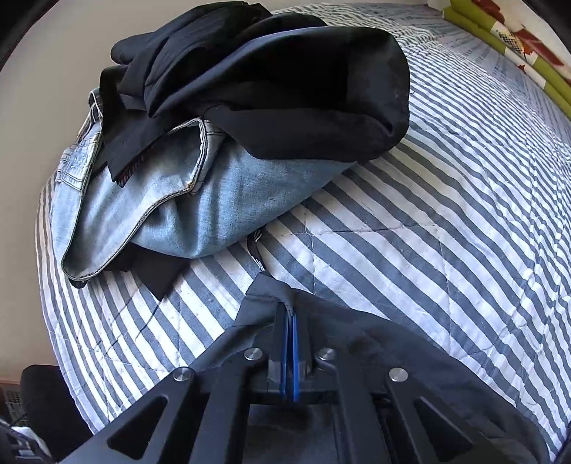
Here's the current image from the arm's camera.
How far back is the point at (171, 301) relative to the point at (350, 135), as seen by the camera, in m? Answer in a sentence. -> Seen from the camera, the point at (171, 301) lies further off than the point at (350, 135) by about 0.136 m.
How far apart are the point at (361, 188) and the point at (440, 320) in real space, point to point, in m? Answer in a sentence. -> Measured in 3D, the distance from the point at (361, 188) to the point at (440, 320) is 0.341 m.
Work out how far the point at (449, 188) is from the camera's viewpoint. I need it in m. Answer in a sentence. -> From the viewpoint of this photo, the point at (449, 188) is 0.465 m away.
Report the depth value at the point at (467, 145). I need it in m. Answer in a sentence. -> The z-distance from the camera to the point at (467, 145) is 0.508 m.
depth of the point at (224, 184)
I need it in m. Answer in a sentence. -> The point at (224, 184) lies at roughly 0.419 m from the camera.
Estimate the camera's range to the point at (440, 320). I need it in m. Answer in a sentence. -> From the viewpoint of this photo, the point at (440, 320) is 0.361 m away.
